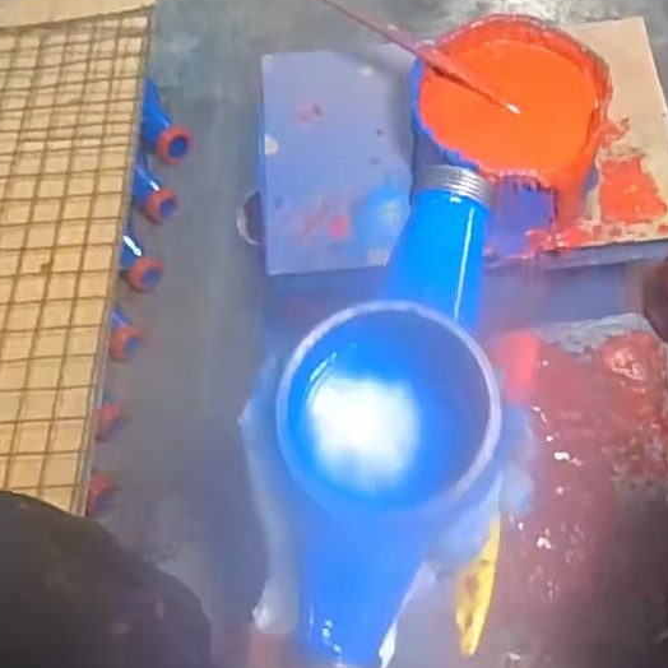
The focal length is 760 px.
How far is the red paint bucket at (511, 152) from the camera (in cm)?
67.0
